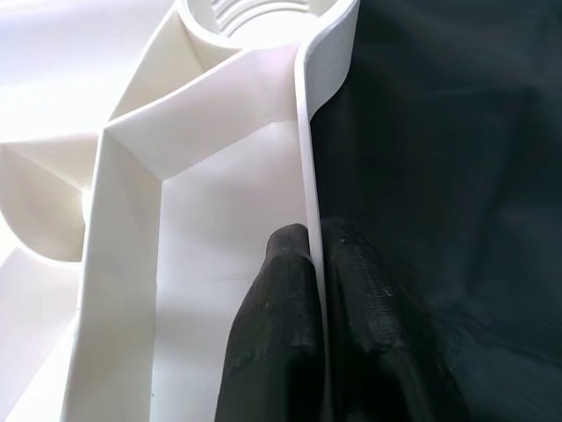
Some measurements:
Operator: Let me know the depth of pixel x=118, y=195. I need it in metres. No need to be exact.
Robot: 0.12
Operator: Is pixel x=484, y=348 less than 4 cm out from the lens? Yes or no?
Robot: no
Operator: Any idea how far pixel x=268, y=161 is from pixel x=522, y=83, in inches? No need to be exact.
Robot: 3
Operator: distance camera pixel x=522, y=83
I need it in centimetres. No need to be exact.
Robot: 11
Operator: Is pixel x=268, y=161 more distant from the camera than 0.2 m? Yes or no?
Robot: no
